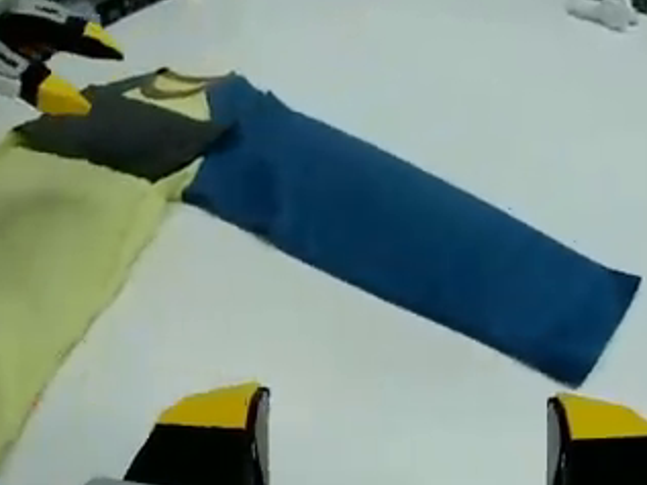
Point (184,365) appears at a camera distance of 21.5 cm.
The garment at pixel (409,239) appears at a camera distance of 26.1 cm.
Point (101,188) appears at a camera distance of 33.9 cm.
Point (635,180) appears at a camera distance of 27.9 cm.
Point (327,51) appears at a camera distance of 52.0 cm.
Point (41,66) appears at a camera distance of 27.3 cm.
